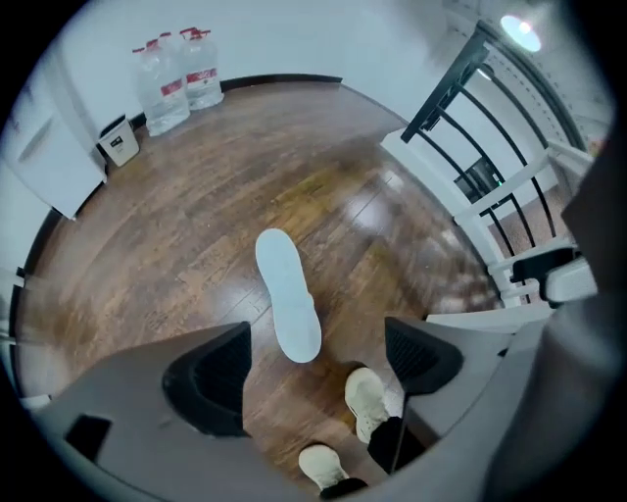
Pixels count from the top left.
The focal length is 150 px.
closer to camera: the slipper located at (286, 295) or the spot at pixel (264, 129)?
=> the slipper located at (286, 295)
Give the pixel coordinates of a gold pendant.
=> I can't answer that: there isn't a gold pendant in the photo.
